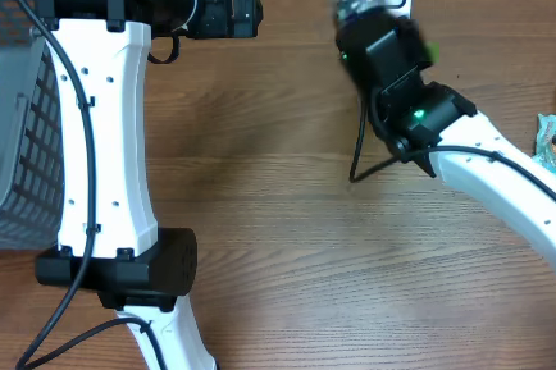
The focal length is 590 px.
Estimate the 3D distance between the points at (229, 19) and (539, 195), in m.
0.338
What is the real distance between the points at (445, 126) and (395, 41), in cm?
9.7
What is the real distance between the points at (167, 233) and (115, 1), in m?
0.208
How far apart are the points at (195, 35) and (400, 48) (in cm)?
20.6
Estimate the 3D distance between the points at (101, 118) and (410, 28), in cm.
38.9
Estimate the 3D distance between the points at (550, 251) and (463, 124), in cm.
14.6
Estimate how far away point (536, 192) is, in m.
0.488
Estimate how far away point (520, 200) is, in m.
0.489
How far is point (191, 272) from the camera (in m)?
0.548
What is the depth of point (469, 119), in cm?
55.6
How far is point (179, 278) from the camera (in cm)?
51.6
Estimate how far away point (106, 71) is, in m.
0.422
